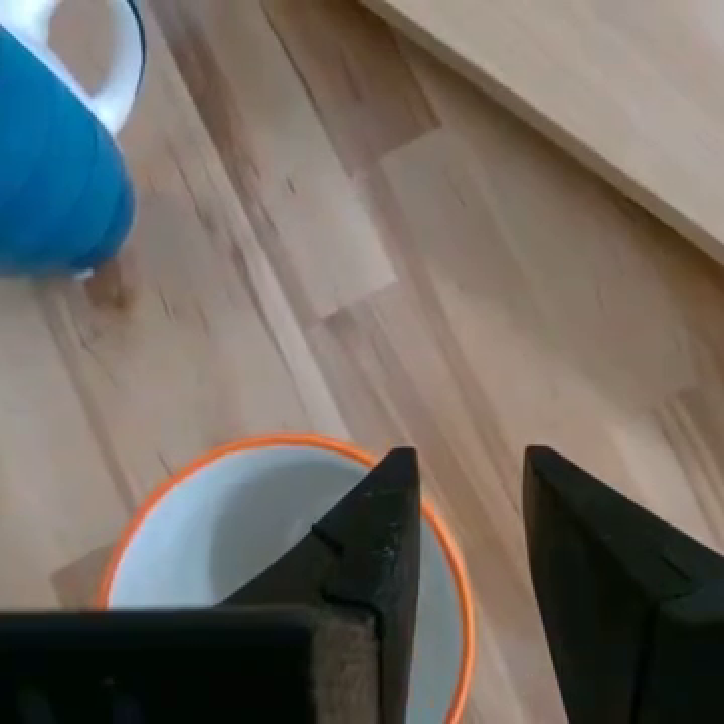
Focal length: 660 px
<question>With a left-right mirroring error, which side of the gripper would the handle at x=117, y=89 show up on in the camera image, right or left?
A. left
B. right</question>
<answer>B</answer>
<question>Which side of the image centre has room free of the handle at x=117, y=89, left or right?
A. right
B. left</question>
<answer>A</answer>
